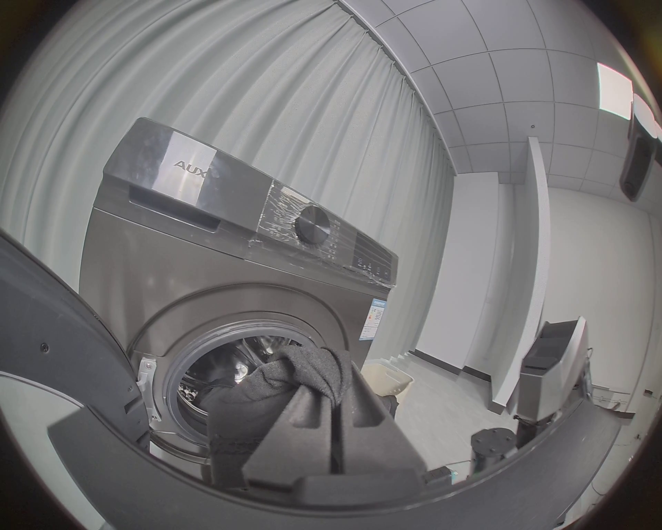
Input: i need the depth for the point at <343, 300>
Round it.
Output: about 36 centimeters
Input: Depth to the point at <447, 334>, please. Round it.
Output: about 202 centimeters
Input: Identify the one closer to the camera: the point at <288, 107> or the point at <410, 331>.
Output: the point at <288, 107>
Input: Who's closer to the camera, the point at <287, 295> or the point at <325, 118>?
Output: the point at <287, 295>
